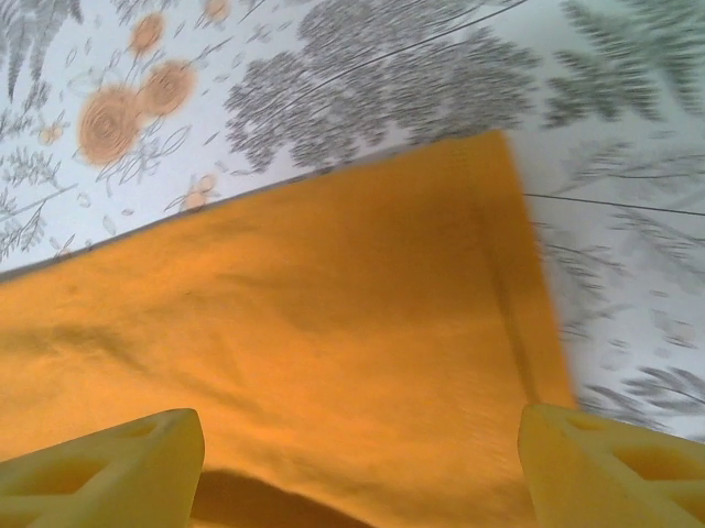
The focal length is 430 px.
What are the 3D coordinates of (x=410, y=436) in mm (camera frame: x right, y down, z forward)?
(20, 64, 158)

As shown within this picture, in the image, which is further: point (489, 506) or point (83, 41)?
point (83, 41)

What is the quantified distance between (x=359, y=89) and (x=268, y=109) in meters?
0.047

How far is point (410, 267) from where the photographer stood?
0.165m

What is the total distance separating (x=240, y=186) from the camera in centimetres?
20.9

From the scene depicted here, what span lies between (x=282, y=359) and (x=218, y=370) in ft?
0.103

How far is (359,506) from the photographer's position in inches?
6.43

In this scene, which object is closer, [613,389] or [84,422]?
[613,389]

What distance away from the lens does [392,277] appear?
167 mm

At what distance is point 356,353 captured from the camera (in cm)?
16.7

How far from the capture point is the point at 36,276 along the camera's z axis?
229mm

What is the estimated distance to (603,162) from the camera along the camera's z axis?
0.163 metres

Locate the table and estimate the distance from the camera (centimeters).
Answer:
(331, 88), 20.1 centimeters

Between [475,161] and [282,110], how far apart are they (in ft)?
0.321

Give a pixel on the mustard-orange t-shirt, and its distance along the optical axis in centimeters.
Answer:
[310,320], 17.5 centimeters

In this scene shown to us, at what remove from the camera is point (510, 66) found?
177 millimetres

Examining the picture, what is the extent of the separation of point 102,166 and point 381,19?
0.553 feet

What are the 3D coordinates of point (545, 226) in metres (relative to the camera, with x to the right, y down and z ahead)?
(0.074, -0.015, 0.167)

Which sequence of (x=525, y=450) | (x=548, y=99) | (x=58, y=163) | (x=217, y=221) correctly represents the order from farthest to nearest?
(x=58, y=163), (x=217, y=221), (x=548, y=99), (x=525, y=450)
